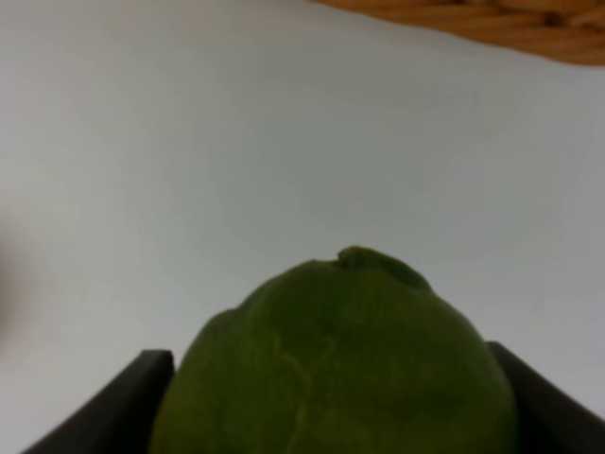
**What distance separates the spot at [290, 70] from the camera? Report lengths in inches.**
9.2

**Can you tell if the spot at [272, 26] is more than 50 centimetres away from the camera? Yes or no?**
No.

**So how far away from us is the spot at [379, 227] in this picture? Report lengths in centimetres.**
24.6

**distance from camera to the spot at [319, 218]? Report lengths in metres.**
0.244

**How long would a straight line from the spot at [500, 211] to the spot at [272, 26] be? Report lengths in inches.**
4.9

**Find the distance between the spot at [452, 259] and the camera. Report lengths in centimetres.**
25.0

